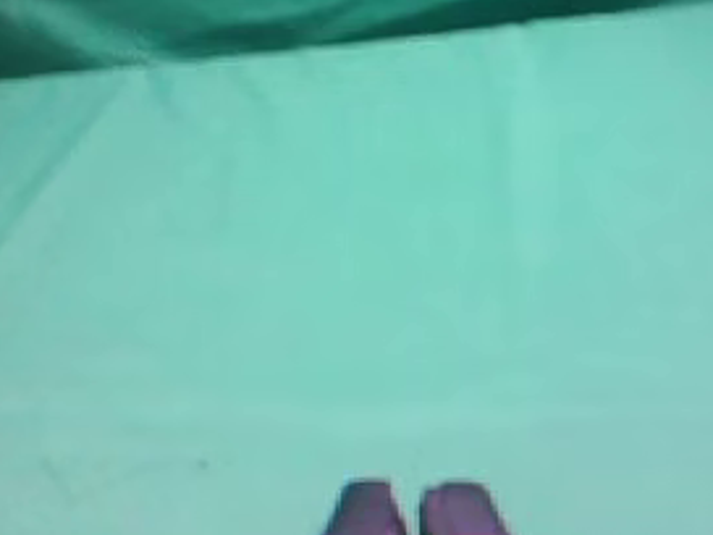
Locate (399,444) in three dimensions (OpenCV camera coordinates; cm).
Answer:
(1.4, 5.7, 41.6)

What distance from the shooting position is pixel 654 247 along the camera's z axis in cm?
48.5

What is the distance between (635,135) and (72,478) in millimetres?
284

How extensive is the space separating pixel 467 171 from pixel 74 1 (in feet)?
1.079

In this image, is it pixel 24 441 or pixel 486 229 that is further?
pixel 486 229

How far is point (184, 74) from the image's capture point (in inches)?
28.76

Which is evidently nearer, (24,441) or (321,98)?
(24,441)

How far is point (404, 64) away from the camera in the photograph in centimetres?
68.4

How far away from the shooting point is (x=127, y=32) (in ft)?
2.567

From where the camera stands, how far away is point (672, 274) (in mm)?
467

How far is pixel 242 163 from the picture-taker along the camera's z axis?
0.615m

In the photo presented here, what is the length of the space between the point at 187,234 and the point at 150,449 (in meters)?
0.146

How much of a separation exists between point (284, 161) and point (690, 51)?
20.9 centimetres

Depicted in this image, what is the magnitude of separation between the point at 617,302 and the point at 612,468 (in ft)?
0.286

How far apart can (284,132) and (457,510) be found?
0.539m

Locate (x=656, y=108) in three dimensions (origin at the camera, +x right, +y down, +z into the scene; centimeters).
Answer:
(13.8, -7.3, 58.3)

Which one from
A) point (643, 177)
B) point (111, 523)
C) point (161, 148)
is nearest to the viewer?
point (111, 523)

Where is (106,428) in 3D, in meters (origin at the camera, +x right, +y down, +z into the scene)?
(-0.086, 0.056, 0.455)

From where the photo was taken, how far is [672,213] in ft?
1.646

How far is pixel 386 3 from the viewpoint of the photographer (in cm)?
74.2

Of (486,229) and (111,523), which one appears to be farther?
(486,229)

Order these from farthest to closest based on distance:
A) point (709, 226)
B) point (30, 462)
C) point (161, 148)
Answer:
point (161, 148) → point (709, 226) → point (30, 462)

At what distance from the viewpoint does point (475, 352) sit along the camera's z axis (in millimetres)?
450
